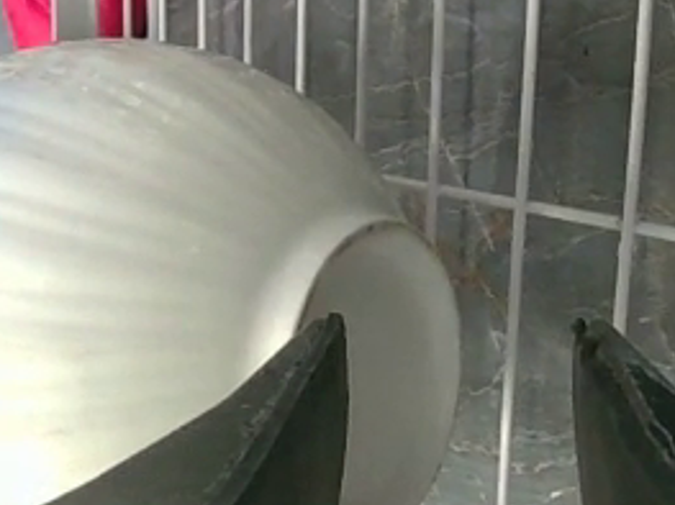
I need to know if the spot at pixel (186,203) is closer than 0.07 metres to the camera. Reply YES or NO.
NO
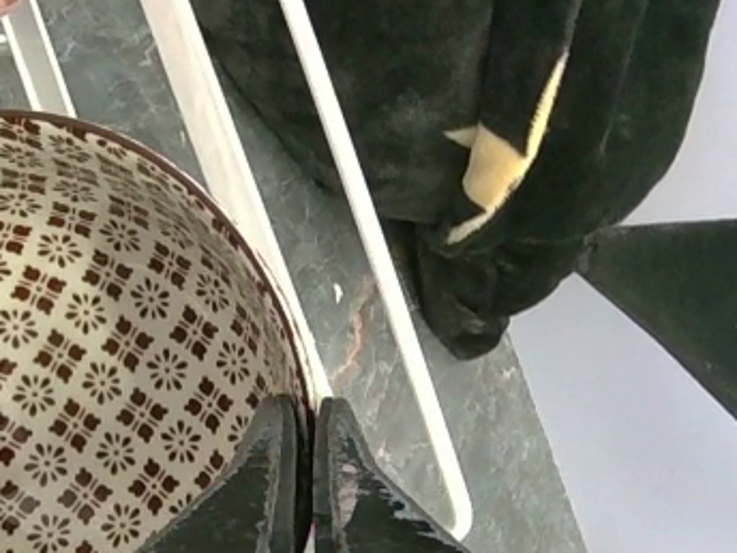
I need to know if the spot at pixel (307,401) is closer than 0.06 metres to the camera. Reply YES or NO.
NO
